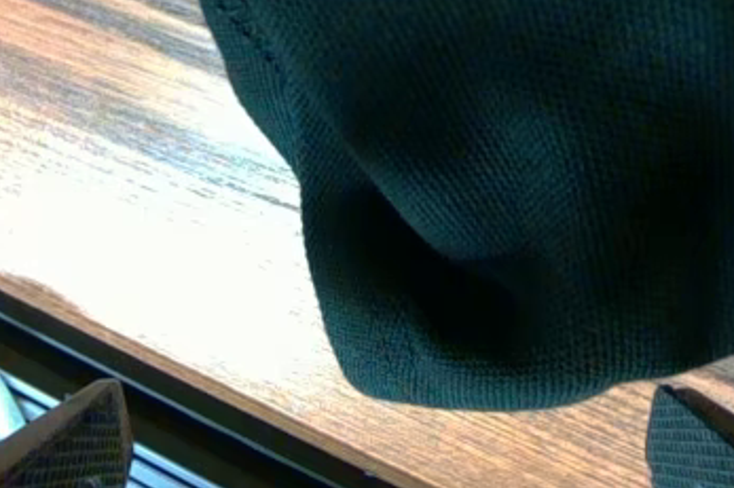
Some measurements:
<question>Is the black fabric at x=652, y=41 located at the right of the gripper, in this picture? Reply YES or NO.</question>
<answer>YES</answer>
